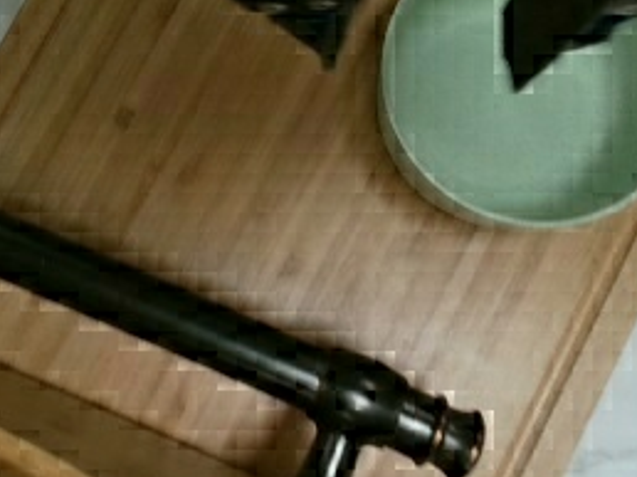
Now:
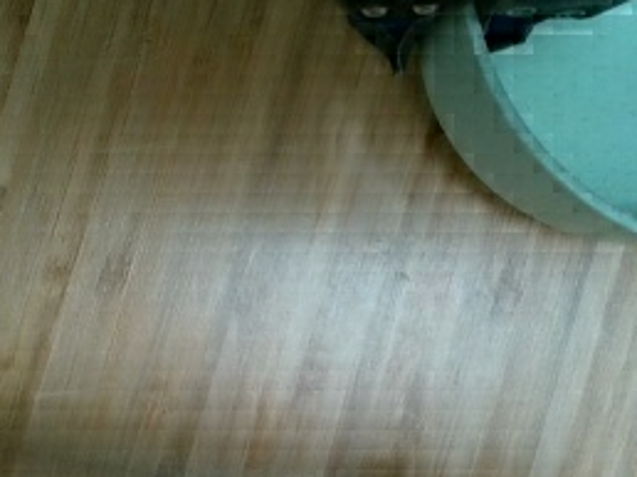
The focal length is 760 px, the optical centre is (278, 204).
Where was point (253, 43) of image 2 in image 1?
[299, 59]
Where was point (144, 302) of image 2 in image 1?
[200, 197]
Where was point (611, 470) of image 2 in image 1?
[462, 363]
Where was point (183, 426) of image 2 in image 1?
[207, 277]
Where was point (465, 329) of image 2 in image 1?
[390, 256]
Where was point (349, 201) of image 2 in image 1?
[336, 164]
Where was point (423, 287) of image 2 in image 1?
[369, 227]
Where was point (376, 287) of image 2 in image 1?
[341, 219]
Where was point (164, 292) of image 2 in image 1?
[213, 194]
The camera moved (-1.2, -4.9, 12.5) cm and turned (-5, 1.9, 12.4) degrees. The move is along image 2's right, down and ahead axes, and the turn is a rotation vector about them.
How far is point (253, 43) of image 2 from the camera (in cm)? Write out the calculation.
In image 1: (299, 59)
Lens distortion: small
Corrected for the turn = (299, 59) rotated by (5, -1.9, -12.4) degrees = (235, -9)
Parallax in y = -9 - 43 = -52 px
Pixels from centre = -9 - 204 = -213 px
Depth = (focal length · move down - pixels from centre · move ahead) / parallax = (760 · (-4.9) - (-213) · 12.5) / (-52) = (-3724 - (-2662.5)) / (-52) = -1061.5 / (-52) = 20.4 cm
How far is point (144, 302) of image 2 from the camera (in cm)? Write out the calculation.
In image 1: (200, 197)
Lens distortion: small
Corrected for the turn = (200, 197) rotated by (5, -1.9, -12.4) degrees = (167, 151)
Parallax in y = 151 - 302 = -151 px
Pixels from centre = 151 - 204 = -53 px
Depth = (focal length · move down - pixels from centre · move ahead) / parallax = (760 · (-4.9) - (-53) · 12.5) / (-151) = (-3724 - (-662.5)) / (-151) = -3061.5 / (-151) = 20.3 cm
